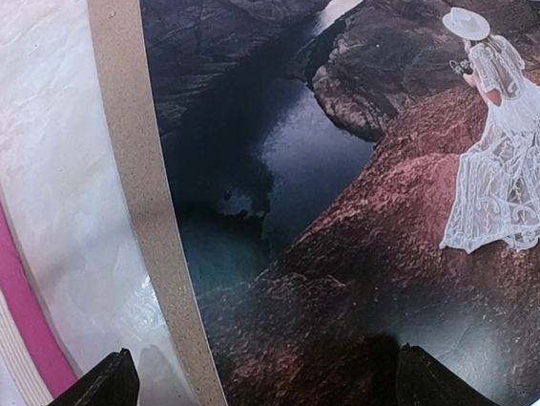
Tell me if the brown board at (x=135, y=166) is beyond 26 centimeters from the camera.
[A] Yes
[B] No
[B]
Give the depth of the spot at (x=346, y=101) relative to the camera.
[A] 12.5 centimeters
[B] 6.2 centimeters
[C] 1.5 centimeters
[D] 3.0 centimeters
[A]
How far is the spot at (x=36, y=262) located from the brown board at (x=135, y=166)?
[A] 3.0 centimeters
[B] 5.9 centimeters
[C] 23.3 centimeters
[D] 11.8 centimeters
[B]
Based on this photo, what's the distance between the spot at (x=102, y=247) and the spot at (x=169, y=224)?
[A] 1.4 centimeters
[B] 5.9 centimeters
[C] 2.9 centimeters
[C]
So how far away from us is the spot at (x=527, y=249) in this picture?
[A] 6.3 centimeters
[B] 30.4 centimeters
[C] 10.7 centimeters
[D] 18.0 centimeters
[C]
